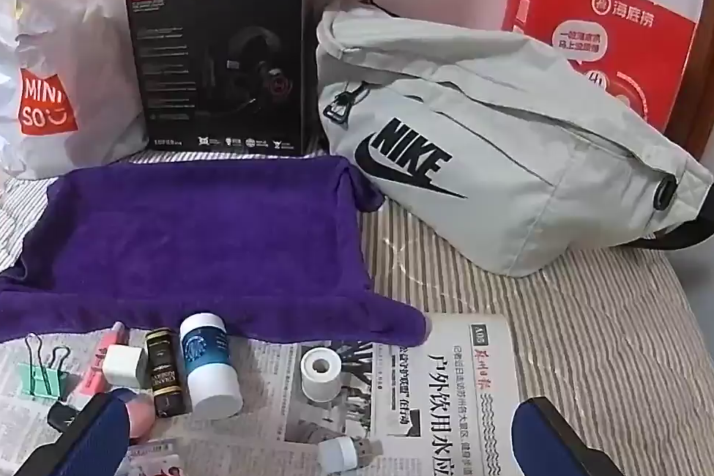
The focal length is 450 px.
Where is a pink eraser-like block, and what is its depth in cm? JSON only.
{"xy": [138, 406], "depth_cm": 29.3}
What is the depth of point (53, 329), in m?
0.353
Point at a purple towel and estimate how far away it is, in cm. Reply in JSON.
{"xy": [248, 242], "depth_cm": 43.6}
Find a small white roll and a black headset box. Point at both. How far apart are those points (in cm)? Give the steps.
Small white roll: pixel (321, 380), depth ≈ 30.3 cm
Black headset box: pixel (220, 46), depth ≈ 45.9 cm
Difference across the image ≈ 34.9 cm
Depth difference = 45.9 - 30.3 = 15.6 cm
Distance = √(difference across the image² + depth difference²) = √(34.9² + 15.6²) = 38.2 cm
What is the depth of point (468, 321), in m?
0.361
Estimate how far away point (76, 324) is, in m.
0.350
